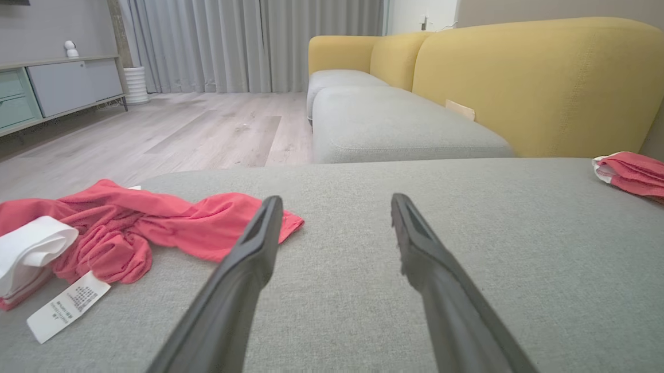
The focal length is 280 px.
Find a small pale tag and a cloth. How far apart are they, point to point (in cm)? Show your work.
Small pale tag: pixel (58, 313), depth ≈ 22.1 cm
Cloth: pixel (632, 171), depth ≈ 42.9 cm
Gap in the image plane ≈ 72.2 cm
Depth gap = 42.9 - 22.1 = 20.8 cm
Distance = sqrt(gap in the image plane^2 + depth gap^2) = sqrt(72.2^2 + 20.8^2) = 75.1 cm
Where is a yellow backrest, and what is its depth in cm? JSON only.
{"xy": [561, 79], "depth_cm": 69.9}
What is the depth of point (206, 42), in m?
3.483
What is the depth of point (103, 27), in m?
2.784
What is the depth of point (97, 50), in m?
2.711
